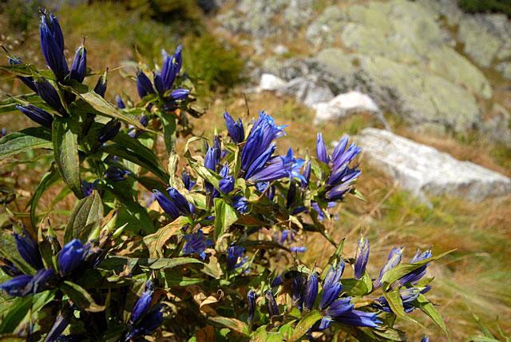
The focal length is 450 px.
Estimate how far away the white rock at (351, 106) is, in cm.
215.9
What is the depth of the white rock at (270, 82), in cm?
215.7
